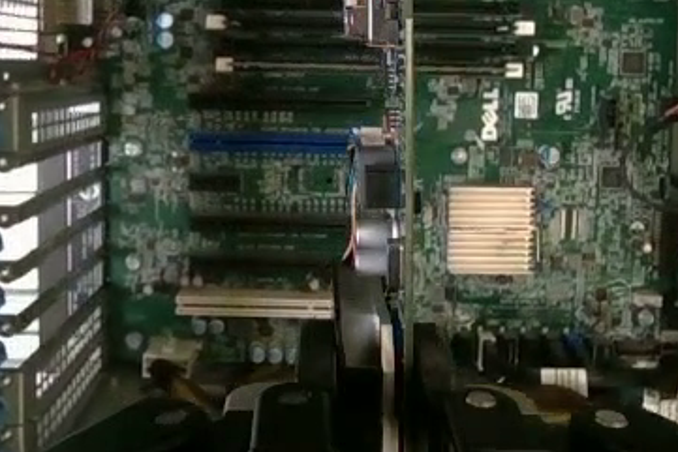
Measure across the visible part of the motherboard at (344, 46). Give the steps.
Actual span ≈ 28.4 cm
Opposite edges: (104, 46), (675, 46)
Apparent span = 675 - 104 = 571 px
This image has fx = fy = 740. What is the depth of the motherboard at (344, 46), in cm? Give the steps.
Depth = focal length · actual span / apparent span = 740 · 28.4 / 571 = 36.8 cm
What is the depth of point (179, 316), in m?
0.379
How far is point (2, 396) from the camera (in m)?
0.269
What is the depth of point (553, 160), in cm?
36.3
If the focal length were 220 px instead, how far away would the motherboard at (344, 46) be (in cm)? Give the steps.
Depth = focal length · actual span / apparent span = 220 · 28.4 / 571 = 10.9 cm
